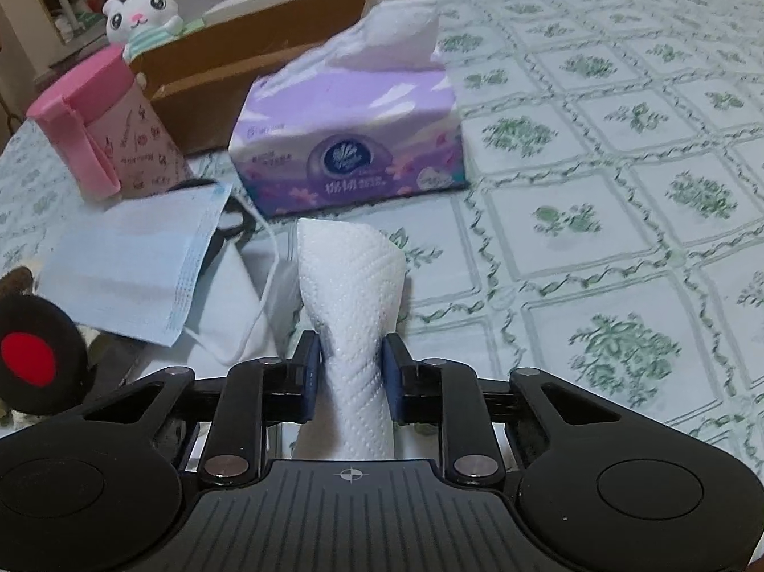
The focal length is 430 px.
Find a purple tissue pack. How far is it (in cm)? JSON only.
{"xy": [334, 139], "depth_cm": 23.0}
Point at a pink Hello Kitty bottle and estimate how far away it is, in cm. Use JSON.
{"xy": [96, 118], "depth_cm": 24.6}
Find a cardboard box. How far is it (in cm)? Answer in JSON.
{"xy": [207, 90], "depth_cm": 31.9}
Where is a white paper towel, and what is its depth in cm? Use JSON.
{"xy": [350, 270], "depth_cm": 16.0}
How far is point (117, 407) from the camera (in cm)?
7.9
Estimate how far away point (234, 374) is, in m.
0.095
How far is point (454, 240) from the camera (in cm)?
22.4
